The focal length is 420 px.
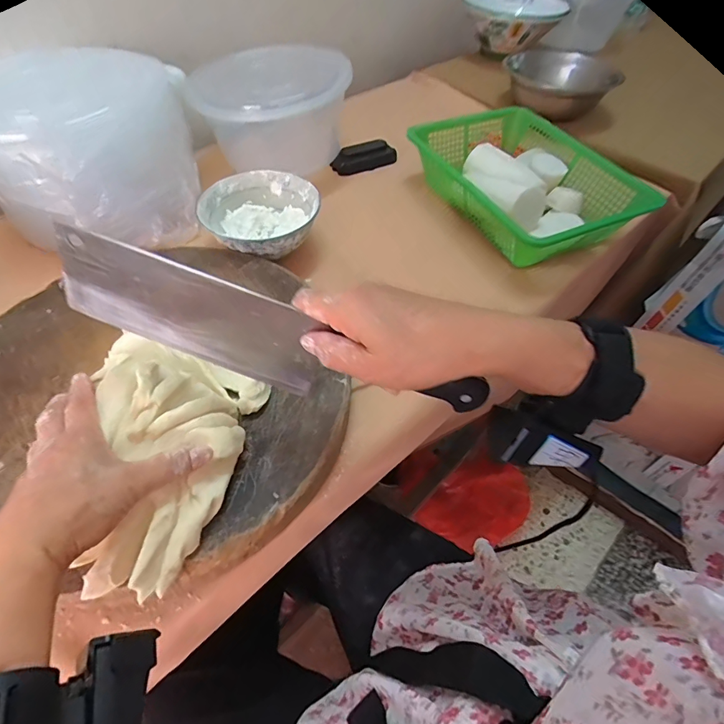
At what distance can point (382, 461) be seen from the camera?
447 millimetres

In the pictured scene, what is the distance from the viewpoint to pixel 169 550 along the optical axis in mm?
279

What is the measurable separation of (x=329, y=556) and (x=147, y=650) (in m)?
0.332

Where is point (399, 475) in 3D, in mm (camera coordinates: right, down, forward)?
(98, 299, 1104)

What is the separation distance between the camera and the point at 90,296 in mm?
290

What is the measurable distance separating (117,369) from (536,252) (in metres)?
0.480

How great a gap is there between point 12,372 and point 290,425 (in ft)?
0.859

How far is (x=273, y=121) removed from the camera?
0.622 meters

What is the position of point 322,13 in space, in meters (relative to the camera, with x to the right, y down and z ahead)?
(-0.085, -0.750, 0.899)

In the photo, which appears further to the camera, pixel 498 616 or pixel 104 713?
pixel 498 616

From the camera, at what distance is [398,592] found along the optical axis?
0.447 m

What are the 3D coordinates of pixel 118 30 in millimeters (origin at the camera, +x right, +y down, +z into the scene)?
(-545, -741, 933)

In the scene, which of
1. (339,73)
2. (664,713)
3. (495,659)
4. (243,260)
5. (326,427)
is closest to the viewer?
(664,713)

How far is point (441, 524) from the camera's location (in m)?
1.000

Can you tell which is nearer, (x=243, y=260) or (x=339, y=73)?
(x=243, y=260)

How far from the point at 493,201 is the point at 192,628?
53.4 cm

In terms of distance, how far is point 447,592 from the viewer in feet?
1.422

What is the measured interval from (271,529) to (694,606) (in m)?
0.256

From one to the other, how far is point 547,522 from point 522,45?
1.080 m

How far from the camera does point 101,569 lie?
0.261m

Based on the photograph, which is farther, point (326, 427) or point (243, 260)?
point (243, 260)

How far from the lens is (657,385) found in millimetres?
247

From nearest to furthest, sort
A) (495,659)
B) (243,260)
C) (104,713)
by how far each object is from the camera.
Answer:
(104,713)
(495,659)
(243,260)
